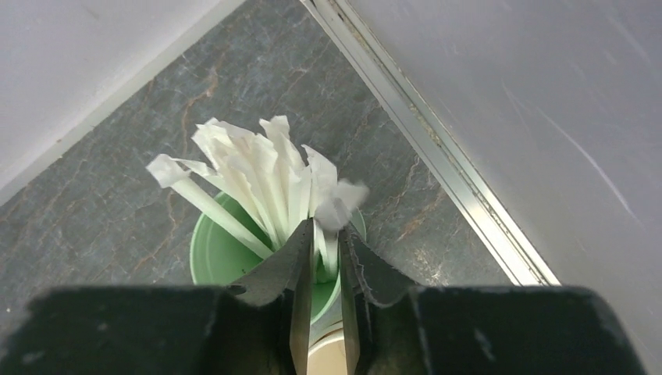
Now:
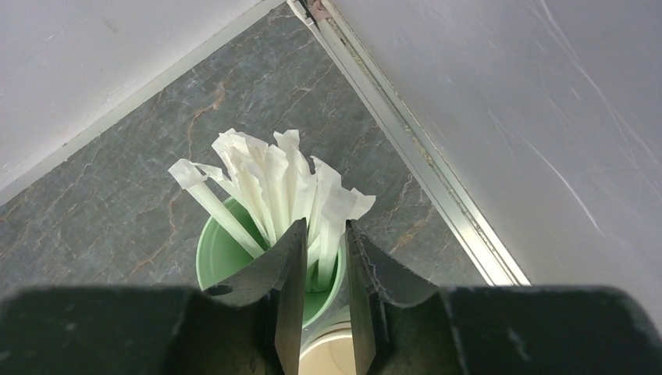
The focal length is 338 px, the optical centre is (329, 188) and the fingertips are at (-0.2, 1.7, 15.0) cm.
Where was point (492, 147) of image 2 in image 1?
[506, 123]
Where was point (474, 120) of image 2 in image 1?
[485, 95]
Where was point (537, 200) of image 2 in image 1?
[557, 180]
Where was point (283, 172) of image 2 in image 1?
[273, 163]
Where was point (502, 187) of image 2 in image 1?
[517, 167]
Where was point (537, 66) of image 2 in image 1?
[562, 28]
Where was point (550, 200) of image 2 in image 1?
[573, 180]
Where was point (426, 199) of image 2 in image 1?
[435, 182]
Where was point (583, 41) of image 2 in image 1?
out of view
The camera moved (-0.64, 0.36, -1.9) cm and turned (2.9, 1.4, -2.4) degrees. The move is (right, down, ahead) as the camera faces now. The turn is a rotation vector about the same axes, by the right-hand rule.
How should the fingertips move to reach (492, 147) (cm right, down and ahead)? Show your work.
Same point in image 1: (506, 123)
Lens distortion: small
Corrected for the turn = (506, 123) rotated by (-2.9, -1.4, 2.4) degrees = (496, 148)
Shift in x = 496 − 492 = 4 px, too small to triangulate
Estimated depth ≈ 26.6 cm
Right of the camera = (x − centre x) × depth ÷ focal length = (492 − 329) × 26.6 ÷ 338 = 12.8 cm
Down from the camera = (y − centre y) × depth ÷ focal length = (147 − 188) × 26.6 ÷ 338 = -3.2 cm
Offset = (right, down, depth) − fingertips = (12.8, -3.2, 26.6) − (-0.2, 1.7, 15.0) = (13.0, -4.9, 11.6) cm
Would the fingertips close on that exact spot? no
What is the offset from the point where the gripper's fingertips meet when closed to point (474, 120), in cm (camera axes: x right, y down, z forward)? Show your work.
Same point in image 1: (485, 95)
Lens distortion: small
Corrected for the turn = (485, 95) rotated by (-2.9, -1.4, 2.4) degrees = (477, 120)
Shift in x = 477 − 474 = 3 px, too small to triangulate
Estimated depth ≈ 26.6 cm
Right of the camera = (x − centre x) × depth ÷ focal length = (474 − 329) × 26.6 ÷ 338 = 11.4 cm
Down from the camera = (y − centre y) × depth ÷ focal length = (120 − 188) × 26.6 ÷ 338 = -5.4 cm
Offset = (right, down, depth) − fingertips = (11.4, -5.4, 26.6) − (-0.2, 1.7, 15.0) = (11.6, -7.1, 11.6) cm
Would the fingertips close on that exact spot? no
